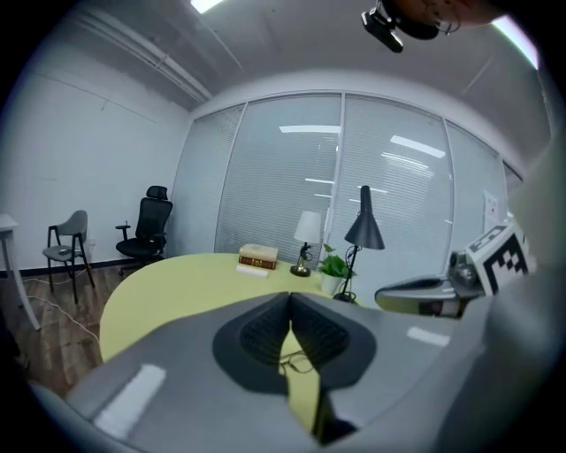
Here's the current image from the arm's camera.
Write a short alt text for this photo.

A wide-angle view of a gripper in front of a yellow-green table with books, lamps and a plant in an office.

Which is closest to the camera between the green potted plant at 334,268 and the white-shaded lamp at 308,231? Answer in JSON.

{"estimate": "green potted plant"}

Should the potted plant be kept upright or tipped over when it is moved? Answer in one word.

Upright

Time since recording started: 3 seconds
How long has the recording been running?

The recording has been running for 3 seconds.

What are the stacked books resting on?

The yellow-green table

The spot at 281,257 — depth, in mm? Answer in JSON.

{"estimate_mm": 1105}

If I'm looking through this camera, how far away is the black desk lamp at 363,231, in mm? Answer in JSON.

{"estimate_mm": 403}

